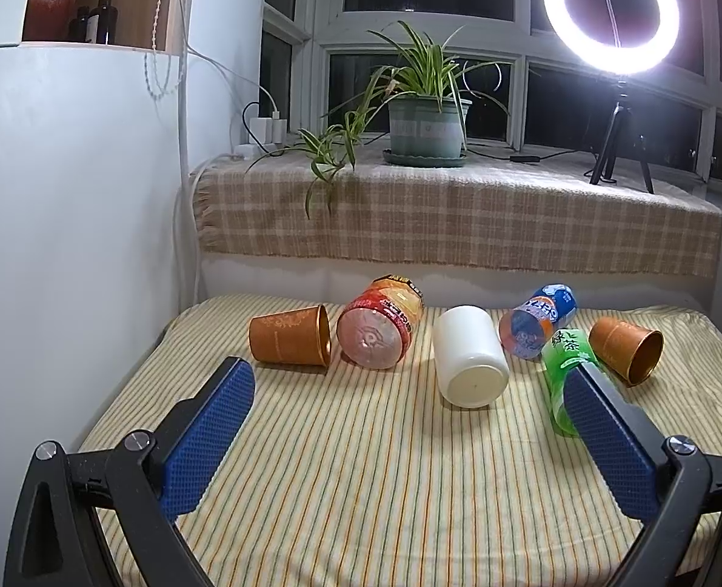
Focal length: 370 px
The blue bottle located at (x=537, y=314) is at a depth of 39.7cm.
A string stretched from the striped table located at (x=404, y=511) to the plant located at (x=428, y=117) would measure 52.6cm.
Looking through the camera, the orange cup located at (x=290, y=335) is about 39.1cm away.
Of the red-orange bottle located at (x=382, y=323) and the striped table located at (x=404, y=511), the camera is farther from the red-orange bottle.
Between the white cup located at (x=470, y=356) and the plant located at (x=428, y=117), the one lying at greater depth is the plant.
